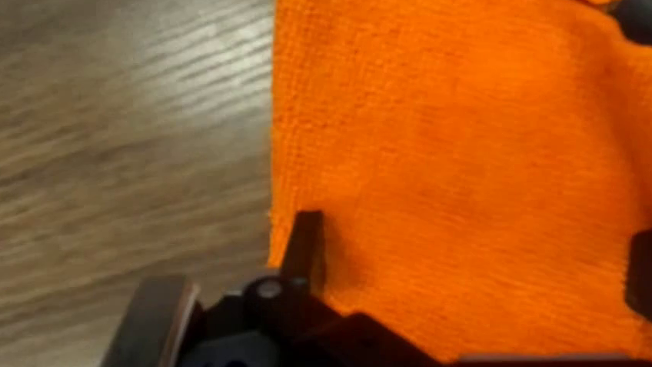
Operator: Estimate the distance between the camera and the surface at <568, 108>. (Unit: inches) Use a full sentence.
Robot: The camera sees the surface at <568, 108> at a depth of 5.6 inches.
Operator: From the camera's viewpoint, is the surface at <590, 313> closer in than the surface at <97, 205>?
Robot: yes
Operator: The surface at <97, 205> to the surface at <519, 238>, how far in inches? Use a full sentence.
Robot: A straight line from the surface at <97, 205> to the surface at <519, 238> would be 5.2 inches long.
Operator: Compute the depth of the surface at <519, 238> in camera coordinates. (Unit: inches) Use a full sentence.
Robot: Relative to the camera, the surface at <519, 238> sits at a depth of 6.0 inches.
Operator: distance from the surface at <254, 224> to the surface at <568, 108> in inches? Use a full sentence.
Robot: A straight line from the surface at <254, 224> to the surface at <568, 108> would be 3.8 inches long.
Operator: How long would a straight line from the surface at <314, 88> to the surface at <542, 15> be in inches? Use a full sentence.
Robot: The surface at <314, 88> and the surface at <542, 15> are 2.5 inches apart.
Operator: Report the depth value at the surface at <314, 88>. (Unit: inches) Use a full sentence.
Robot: The estimated depth of the surface at <314, 88> from the camera is 6.2 inches.
